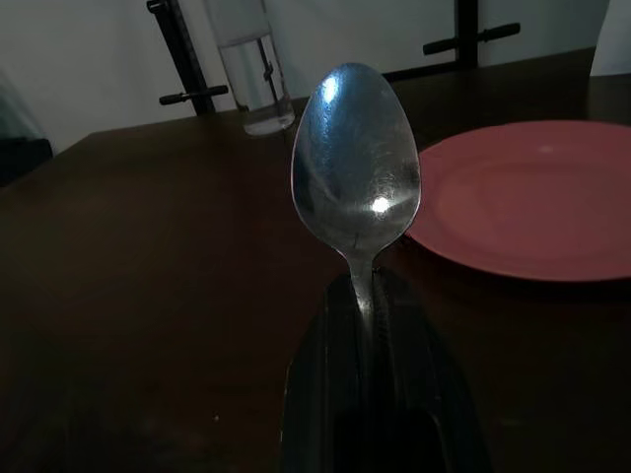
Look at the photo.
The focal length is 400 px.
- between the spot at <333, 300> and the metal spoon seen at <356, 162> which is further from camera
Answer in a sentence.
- Seen from the camera, of the spot at <333, 300> and the metal spoon seen at <356, 162> the further one is the metal spoon seen at <356, 162>.
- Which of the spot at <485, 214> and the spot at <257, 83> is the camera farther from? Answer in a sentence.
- Comparing the spot at <257, 83> and the spot at <485, 214>, the more distant object is the spot at <257, 83>.
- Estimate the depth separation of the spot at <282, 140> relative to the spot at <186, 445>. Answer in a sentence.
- The extra depth of the spot at <282, 140> over the spot at <186, 445> is 13.3 inches.
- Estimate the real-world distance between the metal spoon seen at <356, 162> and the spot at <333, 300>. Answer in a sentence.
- In the real scene, the metal spoon seen at <356, 162> and the spot at <333, 300> are separated by 1.9 inches, point to point.
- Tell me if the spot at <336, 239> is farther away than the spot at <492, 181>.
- no
